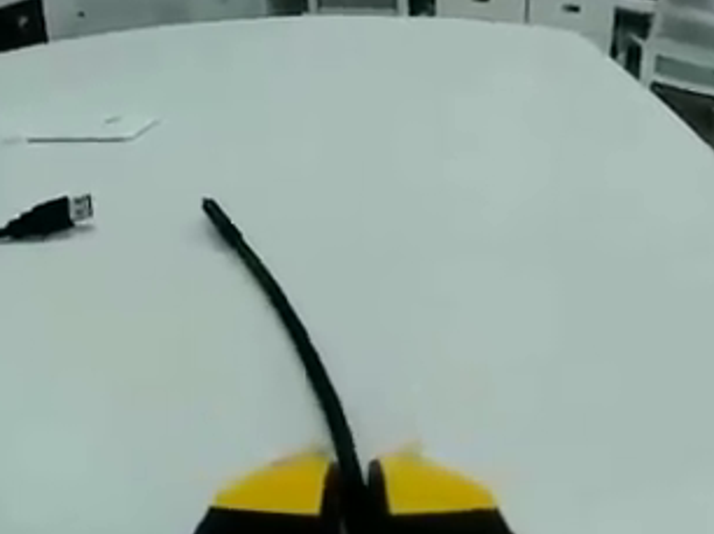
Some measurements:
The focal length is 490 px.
Can you tell how far point 652,89 is from the camera? In inches, please. Tell me briefly. -> The z-distance from the camera to point 652,89 is 73.6 in.
How far is point 344,75 to point 652,89? In inches, please. Tell me briefly. -> As the crow flies, point 344,75 to point 652,89 is 81.5 in.
Give me the depth of point 344,75. In inches, please. Tell me briefly. -> Point 344,75 appears at a camera distance of 18.1 in.
For point 449,33 and point 33,423, which is farther from the camera? Tell me briefly. -> Comparing point 449,33 with point 33,423, the object at greater depth is point 449,33.
I'd like the distance from the camera to point 243,406. In inches, please. Tell me briefly. -> In camera coordinates, point 243,406 has a depth of 5.8 in.
